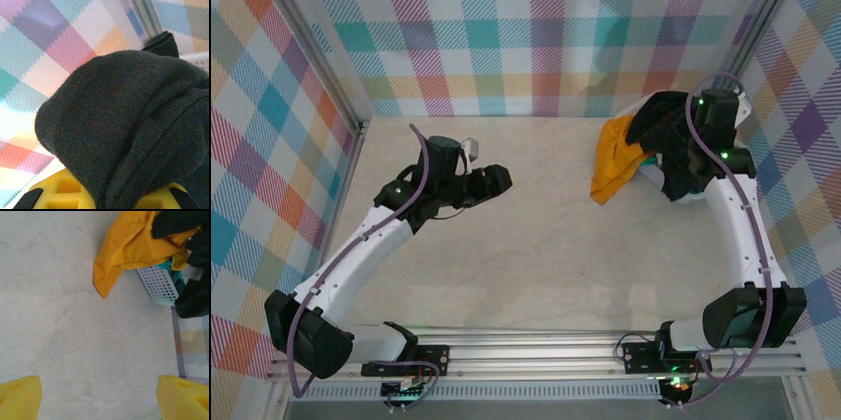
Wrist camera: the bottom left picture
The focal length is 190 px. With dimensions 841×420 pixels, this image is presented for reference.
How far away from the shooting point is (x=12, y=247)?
0.326 meters

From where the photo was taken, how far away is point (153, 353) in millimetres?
594

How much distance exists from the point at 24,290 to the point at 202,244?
1.152 ft

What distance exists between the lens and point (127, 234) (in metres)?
0.438

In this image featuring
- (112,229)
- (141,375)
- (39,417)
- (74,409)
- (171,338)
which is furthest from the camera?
(171,338)

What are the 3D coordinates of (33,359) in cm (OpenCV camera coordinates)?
(-12.3, 7.8, 32.8)

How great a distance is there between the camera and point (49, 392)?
0.341 metres

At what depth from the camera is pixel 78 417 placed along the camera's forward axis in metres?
0.375

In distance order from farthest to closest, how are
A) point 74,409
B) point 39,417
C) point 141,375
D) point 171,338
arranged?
point 171,338 → point 141,375 → point 74,409 → point 39,417

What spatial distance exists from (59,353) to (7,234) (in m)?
0.236

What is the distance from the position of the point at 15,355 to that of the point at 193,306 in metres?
0.394

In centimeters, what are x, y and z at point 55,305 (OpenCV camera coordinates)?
(-9.7, -2.0, 37.2)

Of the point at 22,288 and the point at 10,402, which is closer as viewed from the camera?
the point at 10,402

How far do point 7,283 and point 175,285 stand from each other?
40.7cm

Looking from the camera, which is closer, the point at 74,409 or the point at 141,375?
the point at 74,409

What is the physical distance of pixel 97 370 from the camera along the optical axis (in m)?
0.426

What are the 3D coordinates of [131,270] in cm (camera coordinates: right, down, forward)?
(7.9, -13.4, 56.6)

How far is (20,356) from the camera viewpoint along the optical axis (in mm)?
313

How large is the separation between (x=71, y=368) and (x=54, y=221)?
1.019 ft

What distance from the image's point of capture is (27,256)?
1.127 ft

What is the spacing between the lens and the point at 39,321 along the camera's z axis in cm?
34.4

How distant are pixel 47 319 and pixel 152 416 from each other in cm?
42.3

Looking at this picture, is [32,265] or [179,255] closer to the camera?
[32,265]
